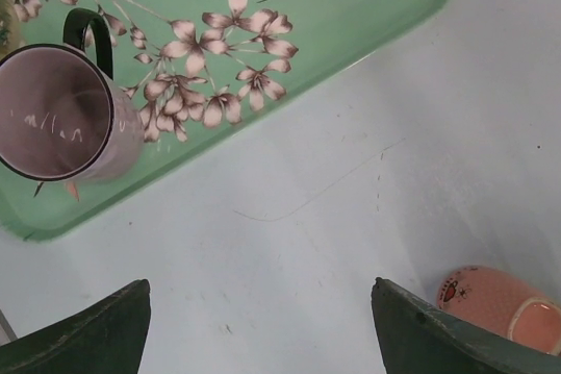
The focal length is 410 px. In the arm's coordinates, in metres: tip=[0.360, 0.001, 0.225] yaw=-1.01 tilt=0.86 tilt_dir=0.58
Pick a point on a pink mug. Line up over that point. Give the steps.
Pink mug: pixel (502, 305)
Spot straight below the gripper: (268, 254)
Error right in the image ≈ 0.170 m
Error up in the image ≈ -0.034 m
Image right, in the arm's axes = (cos(yaw), sin(yaw)) = (cos(-1.01), sin(-1.01)) = (0.532, -0.847)
Image up, in the arm's axes = (-sin(yaw), cos(yaw)) = (0.847, 0.532)
Move = error right * image right + error up * image up = 0.170 * (0.532, -0.847) + (-0.034) * (0.847, 0.532) = (0.062, -0.162) m
Target = tip + move = (0.360, 0.001) + (0.062, -0.162) = (0.422, -0.161) m
Distance to move = sqrt(0.062^2 + (-0.162)^2) = 0.173 m
Lined up to begin with (within 0.02 m)? 0.173 >= 0.02, so no
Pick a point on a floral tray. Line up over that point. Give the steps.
Floral tray: pixel (346, 29)
Spot straight below the gripper: (268, 254)
Error right in the image ≈ 0.067 m
Error up in the image ≈ 0.194 m
Image right, in the arm's axes = (cos(yaw), sin(yaw)) = (cos(-1.01), sin(-1.01)) = (0.532, -0.847)
Image up, in the arm's axes = (-sin(yaw), cos(yaw)) = (0.847, 0.532)
Move = error right * image right + error up * image up = 0.067 * (0.532, -0.847) + 0.194 * (0.847, 0.532) = (0.200, 0.046) m
Target = tip + move = (0.360, 0.001) + (0.200, 0.046) = (0.560, 0.047) m
Distance to move = sqrt(0.200^2 + 0.046^2) = 0.205 m
Lined up to begin with (within 0.02 m)? 0.205 >= 0.02, so no
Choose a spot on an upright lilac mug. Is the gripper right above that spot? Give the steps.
Upright lilac mug: pixel (59, 113)
Spot straight below the gripper: (268, 254)
Error right in the image ≈ -0.176 m
Error up in the image ≈ 0.121 m
Image right, in the arm's axes = (cos(yaw), sin(yaw)) = (cos(-1.01), sin(-1.01)) = (0.532, -0.847)
Image up, in the arm's axes = (-sin(yaw), cos(yaw)) = (0.847, 0.532)
Move = error right * image right + error up * image up = -0.176 * (0.532, -0.847) + 0.121 * (0.847, 0.532) = (0.009, 0.213) m
Target = tip + move = (0.360, 0.001) + (0.009, 0.213) = (0.369, 0.214) m
Distance to move = sqrt(0.009^2 + 0.213^2) = 0.213 m
Lined up (within 0.02 m)? 0.213 >= 0.02, so no
